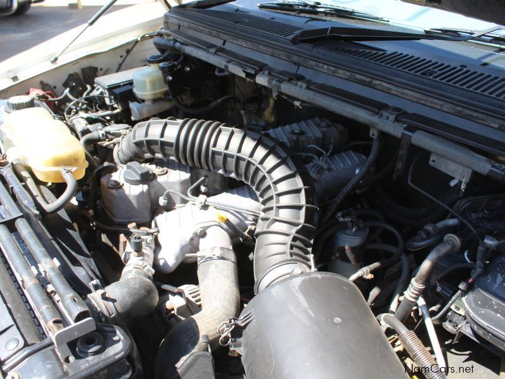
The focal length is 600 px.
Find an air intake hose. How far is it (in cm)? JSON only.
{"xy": [250, 169], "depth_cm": 113.8}
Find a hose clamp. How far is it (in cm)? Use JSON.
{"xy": [216, 254], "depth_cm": 107.5}
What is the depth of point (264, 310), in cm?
88.5
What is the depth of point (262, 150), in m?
1.13
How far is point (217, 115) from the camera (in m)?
1.52
